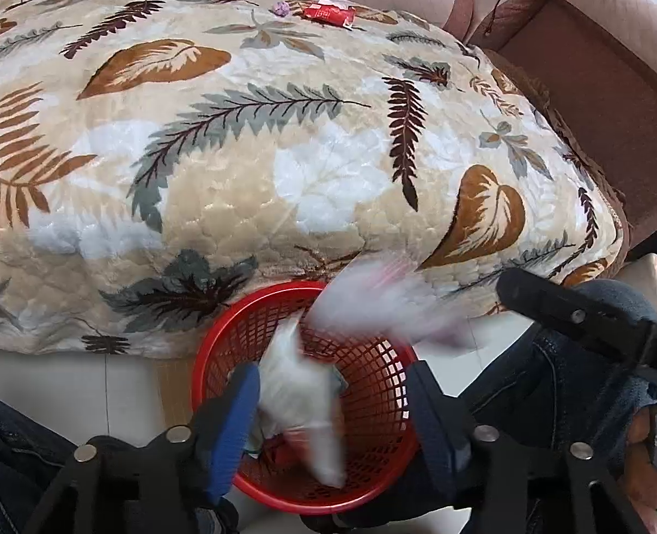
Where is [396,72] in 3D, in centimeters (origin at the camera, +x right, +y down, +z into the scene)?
(9.6, -28.2, 41.8)

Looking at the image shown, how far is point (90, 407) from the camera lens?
42.6cm

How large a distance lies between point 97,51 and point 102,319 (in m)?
0.28

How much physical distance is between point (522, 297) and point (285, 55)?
0.36m

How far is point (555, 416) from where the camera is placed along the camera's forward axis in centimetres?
19.0

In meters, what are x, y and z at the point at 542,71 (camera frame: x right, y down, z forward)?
(0.615, -0.578, 0.701)

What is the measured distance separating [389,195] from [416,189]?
33mm

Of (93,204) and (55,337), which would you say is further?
(55,337)

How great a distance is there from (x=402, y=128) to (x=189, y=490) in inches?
13.59

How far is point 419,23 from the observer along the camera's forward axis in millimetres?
689

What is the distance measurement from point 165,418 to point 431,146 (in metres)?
0.46

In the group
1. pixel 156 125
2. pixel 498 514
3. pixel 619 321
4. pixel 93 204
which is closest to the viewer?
pixel 498 514

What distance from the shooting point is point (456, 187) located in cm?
31.7

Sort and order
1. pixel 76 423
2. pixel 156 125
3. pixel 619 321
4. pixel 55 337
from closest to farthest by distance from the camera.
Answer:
pixel 619 321 < pixel 156 125 < pixel 55 337 < pixel 76 423

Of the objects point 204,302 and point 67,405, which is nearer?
point 204,302

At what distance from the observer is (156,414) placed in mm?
462

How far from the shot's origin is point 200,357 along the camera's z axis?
0.830 ft

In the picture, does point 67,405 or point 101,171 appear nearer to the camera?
point 101,171

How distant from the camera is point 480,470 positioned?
0.06 metres

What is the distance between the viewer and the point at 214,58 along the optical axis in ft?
0.94

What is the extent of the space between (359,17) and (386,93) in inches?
14.18

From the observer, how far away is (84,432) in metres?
0.40

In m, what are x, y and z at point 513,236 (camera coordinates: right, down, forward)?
(0.217, -0.038, 0.350)
